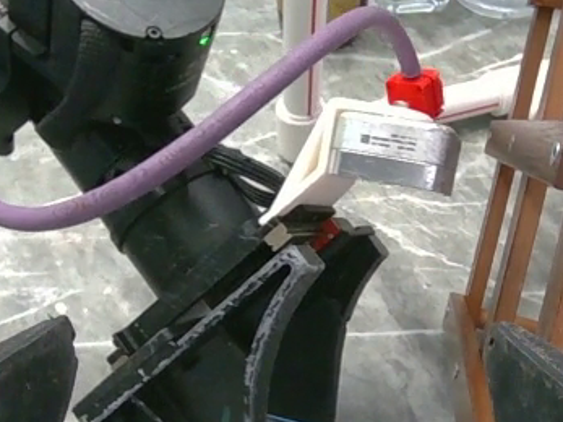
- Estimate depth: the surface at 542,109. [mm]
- 295 mm
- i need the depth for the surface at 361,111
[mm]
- 250 mm
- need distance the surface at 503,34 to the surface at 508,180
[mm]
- 253 mm
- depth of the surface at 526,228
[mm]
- 292 mm
